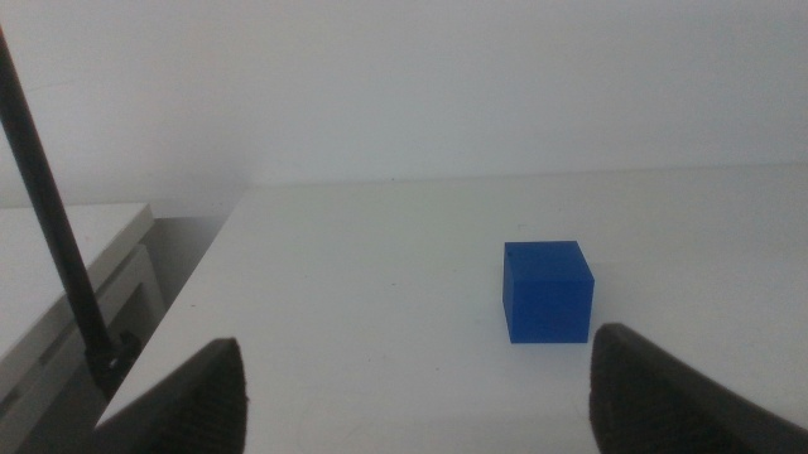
Q: Is the gap between the fingertips and the blue cube located at [548, 284] smaller than 300 mm? (yes/no)
A: Yes.
Q: What's the camera depth reading for the thin black rod located at [71, 275]?
A: The camera is separated from the thin black rod located at [71, 275] by 439 mm.
Q: how much left or right till im lined up with the thin black rod located at [71, 275]
A: Taken left-right from the claw, the thin black rod located at [71, 275] is located 257 mm to the left.
